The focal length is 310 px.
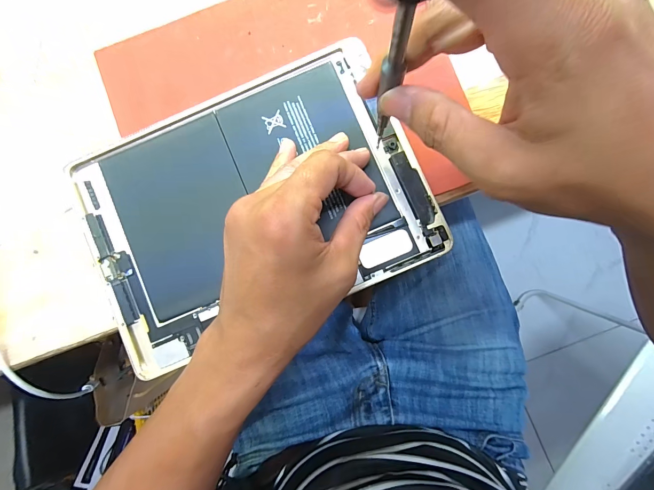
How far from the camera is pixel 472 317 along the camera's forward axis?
1.230 ft

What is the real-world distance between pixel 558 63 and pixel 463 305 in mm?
332

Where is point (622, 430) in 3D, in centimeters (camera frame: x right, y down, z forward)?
(46.1, 29.0, 48.1)

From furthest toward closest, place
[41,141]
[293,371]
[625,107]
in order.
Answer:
[293,371] → [41,141] → [625,107]

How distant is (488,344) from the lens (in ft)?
1.19

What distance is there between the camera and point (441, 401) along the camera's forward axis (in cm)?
35.7

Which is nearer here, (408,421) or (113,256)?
(113,256)

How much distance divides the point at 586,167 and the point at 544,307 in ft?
3.15

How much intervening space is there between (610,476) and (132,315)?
700mm

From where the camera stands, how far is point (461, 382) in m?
0.35

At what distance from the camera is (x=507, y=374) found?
36.8 centimetres

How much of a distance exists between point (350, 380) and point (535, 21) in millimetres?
347

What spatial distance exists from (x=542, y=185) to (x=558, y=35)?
0.05 metres

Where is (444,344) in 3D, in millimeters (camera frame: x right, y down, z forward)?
(141, 120, 370)

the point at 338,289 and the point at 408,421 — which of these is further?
the point at 408,421

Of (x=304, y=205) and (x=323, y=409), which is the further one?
(x=323, y=409)

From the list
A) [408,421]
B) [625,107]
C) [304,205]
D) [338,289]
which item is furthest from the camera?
[408,421]

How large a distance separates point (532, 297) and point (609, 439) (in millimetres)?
467

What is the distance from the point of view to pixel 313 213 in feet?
0.47

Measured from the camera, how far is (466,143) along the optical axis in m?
0.12

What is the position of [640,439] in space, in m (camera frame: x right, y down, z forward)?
(0.485, 0.300, 0.475)

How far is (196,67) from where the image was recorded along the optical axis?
227mm

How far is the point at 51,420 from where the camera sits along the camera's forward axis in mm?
723
